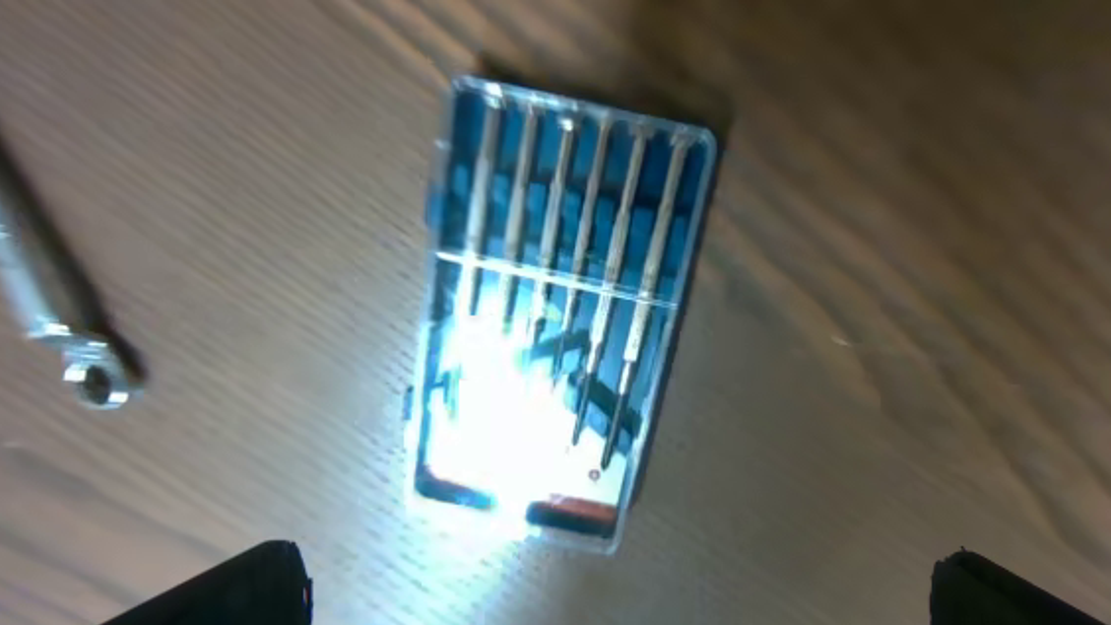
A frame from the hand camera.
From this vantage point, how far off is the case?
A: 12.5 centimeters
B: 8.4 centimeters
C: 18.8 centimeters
C: 18.8 centimeters

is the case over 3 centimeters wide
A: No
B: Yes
B: Yes

